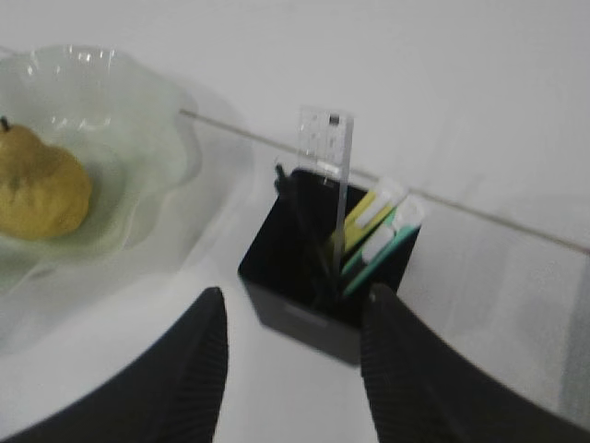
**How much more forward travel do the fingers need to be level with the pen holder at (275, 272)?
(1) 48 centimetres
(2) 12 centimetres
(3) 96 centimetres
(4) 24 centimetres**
2

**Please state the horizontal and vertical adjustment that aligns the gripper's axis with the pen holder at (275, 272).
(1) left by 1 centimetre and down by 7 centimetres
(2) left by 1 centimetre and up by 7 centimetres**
1

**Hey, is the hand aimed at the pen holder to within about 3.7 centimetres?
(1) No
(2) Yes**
1

